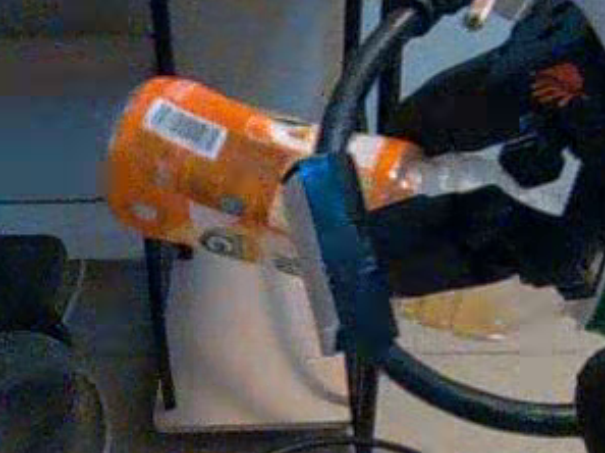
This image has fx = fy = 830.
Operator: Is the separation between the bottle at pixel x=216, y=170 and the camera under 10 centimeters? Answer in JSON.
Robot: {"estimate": false}
